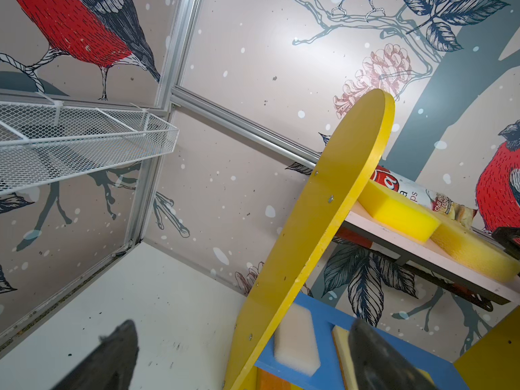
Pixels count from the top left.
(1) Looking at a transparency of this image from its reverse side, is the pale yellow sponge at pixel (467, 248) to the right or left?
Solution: left
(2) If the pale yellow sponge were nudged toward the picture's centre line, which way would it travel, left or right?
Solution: left
